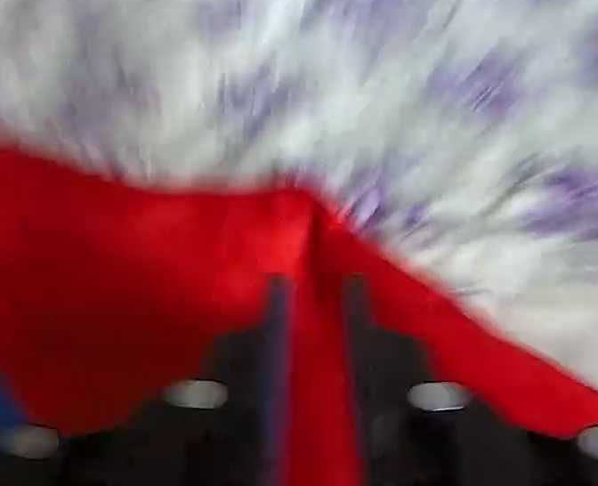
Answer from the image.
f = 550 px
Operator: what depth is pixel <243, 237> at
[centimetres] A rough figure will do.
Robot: 18
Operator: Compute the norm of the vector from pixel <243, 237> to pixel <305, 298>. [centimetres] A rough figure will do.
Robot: 3
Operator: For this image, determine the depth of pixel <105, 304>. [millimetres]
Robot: 184
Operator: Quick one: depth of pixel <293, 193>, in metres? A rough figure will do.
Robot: 0.19
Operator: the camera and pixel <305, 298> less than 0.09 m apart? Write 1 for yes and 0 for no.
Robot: 0
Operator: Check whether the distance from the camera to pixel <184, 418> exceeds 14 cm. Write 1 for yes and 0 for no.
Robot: 0
